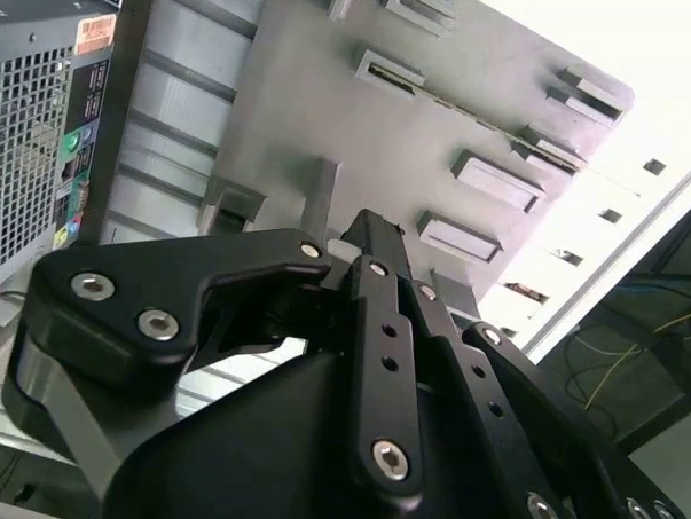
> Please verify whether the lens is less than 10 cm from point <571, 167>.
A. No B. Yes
A. No
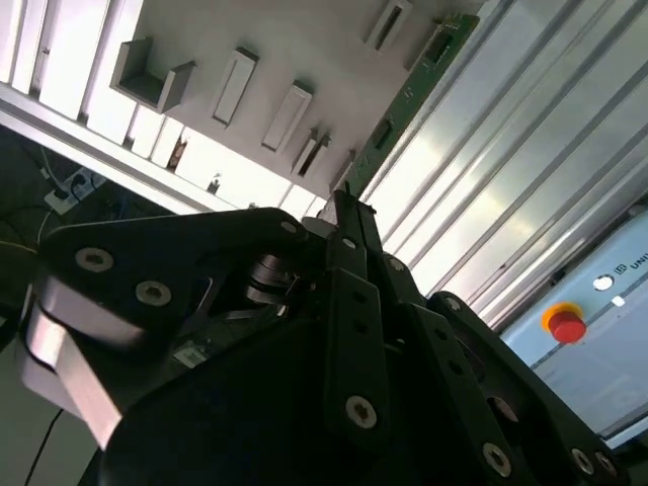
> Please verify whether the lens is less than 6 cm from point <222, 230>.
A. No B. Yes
A. No
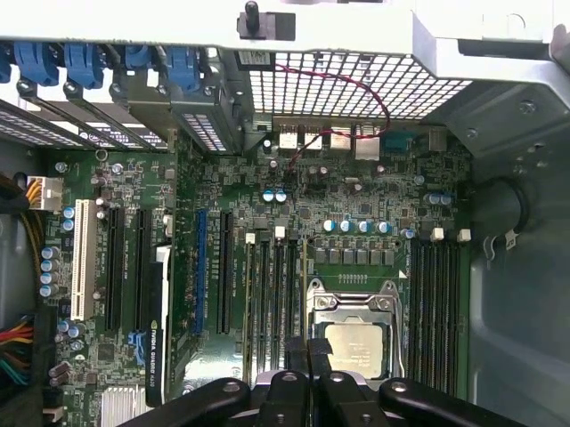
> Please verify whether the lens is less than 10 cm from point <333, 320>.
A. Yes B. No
B. No
